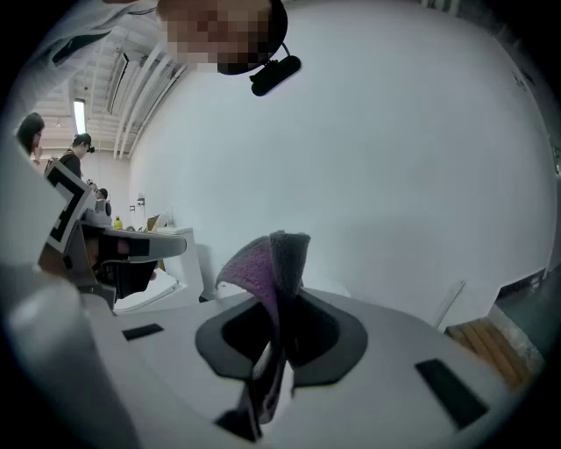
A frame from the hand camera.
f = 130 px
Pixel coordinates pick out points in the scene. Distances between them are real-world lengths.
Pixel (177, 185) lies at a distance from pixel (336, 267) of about 122.0 cm.
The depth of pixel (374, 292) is 42.3 cm.
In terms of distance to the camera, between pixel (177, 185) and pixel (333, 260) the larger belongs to pixel (177, 185).
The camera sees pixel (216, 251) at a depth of 75.4 cm.
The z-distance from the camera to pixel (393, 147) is 33.4 cm.
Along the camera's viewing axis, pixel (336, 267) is 47.6 cm out.
